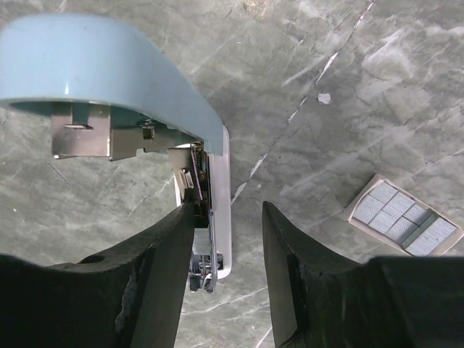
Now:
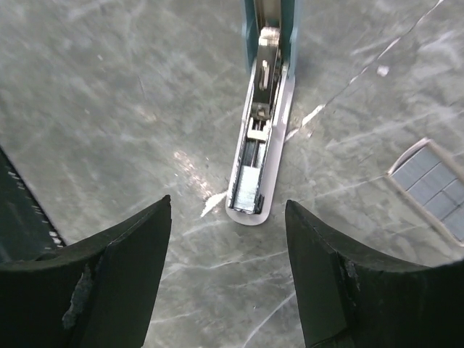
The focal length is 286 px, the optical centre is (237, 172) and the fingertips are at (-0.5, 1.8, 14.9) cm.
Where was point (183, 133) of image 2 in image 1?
[128, 210]
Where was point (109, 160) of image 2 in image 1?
[68, 249]
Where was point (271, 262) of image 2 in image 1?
[257, 296]
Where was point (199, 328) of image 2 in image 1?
out of view
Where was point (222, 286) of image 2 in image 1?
[222, 320]
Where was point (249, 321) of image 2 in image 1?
[253, 337]
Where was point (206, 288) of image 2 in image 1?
[209, 324]
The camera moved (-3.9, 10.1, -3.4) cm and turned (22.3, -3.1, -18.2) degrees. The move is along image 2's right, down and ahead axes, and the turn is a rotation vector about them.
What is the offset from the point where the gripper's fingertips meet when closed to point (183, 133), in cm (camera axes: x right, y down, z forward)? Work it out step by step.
Match in image 1: (128, 210)
Lens distortion: small
With the camera's turn undone = (128, 210) rotated by (-22.3, 3.1, 18.2) degrees = (109, 292)
Parallax in y = 292 − 133 = 159 px
Pixels from centre = 292 − 172 = 120 px
Depth = (focal length × move down − pixels from centre × move ahead) / parallax = (286 × 10.1 − 120 × (-3.4)) / 159 = (2888.6 − (-408)) / 159 = 3296.6 / 159 = 20.7 cm
Right of the camera = (x − centre x) × depth / focal length = (183 − 237) × 20.7 / 286 = -3.9 cm
Down from the camera = (y − centre y) × depth / focal length = (133 − 172) × 20.7 / 286 = -2.8 cm
Offset = (right, down, depth) − fingertips = (-3.9, -2.8, 20.7) − (-0.5, 1.8, 14.9) = (-3.4, -4.6, 5.8) cm
If I closed now, would that point be between the fingertips? no
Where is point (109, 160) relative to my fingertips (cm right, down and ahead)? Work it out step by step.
Match in image 1: (68, 249)
Lens distortion: small
With the camera's turn undone = (68, 249) rotated by (-22.3, 3.1, 18.2) degrees = (27, 314)
Parallax in y = 314 − 160 = 154 px
Pixels from centre = 314 − 172 = 142 px
Depth = (focal length × move down − pixels from centre × move ahead) / parallax = (286 × 10.1 − 142 × (-3.4)) / 154 = (2888.6 − (-482.8)) / 154 = 3371.4 / 154 = 21.9 cm
Right of the camera = (x − centre x) × depth / focal length = (109 − 237) × 21.9 / 286 = -9.8 cm
Down from the camera = (y − centre y) × depth / focal length = (160 − 172) × 21.9 / 286 = -0.9 cm
Offset = (right, down, depth) − fingertips = (-9.8, -0.9, 21.9) − (-0.5, 1.8, 14.9) = (-9.3, -2.7, 7.0) cm
If I closed now, would that point be between the fingertips? no
